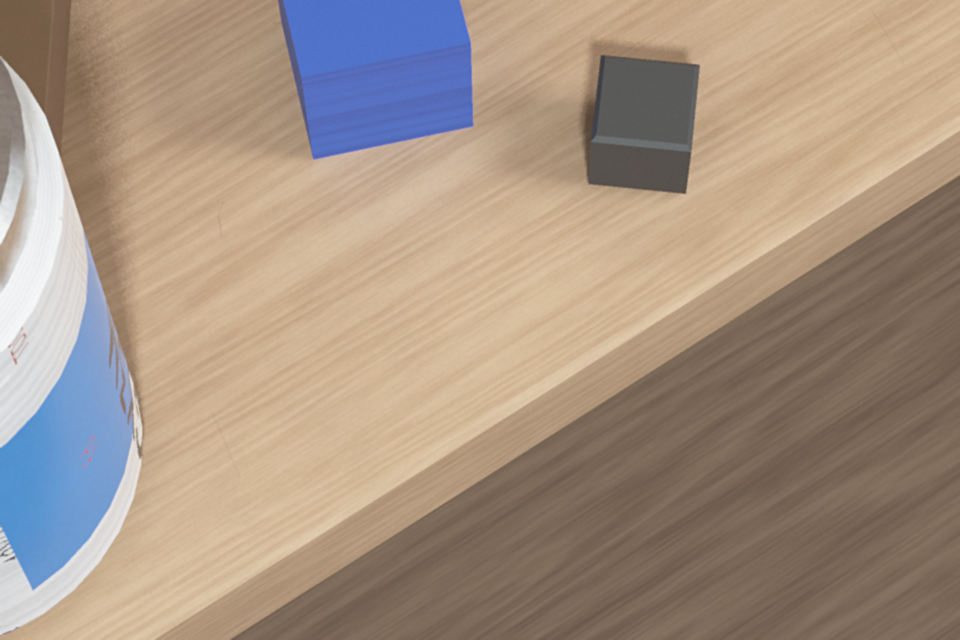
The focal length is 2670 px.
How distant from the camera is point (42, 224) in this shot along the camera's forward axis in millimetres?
446

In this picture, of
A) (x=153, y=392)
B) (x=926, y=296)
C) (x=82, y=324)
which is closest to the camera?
(x=82, y=324)

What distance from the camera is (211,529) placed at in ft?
1.788

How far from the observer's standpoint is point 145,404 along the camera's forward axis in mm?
557

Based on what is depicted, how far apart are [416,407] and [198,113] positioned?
8.5cm

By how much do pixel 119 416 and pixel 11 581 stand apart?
0.038 meters

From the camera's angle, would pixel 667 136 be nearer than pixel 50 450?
No

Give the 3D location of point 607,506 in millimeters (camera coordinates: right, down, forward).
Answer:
(72, 105, 1509)

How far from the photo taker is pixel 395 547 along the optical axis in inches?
59.08

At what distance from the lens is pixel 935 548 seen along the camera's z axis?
149.7 centimetres

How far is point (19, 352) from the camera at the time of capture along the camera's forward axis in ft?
1.461

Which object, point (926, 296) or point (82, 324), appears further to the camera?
point (926, 296)

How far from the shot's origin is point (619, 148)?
560 mm

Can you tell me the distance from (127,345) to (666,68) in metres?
0.128

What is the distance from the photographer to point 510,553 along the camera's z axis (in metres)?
1.498

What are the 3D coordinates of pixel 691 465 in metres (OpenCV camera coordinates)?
(0.120, 0.083, 1.519)

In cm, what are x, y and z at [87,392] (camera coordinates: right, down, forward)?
(-7.2, 1.3, 48.7)

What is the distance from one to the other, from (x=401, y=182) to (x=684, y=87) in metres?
0.065

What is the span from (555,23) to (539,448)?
941 millimetres

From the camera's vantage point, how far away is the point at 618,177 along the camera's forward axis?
0.572m

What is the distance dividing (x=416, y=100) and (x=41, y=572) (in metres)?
0.130

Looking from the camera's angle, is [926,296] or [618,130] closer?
[618,130]

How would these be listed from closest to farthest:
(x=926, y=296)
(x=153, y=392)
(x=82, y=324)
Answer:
1. (x=82, y=324)
2. (x=153, y=392)
3. (x=926, y=296)
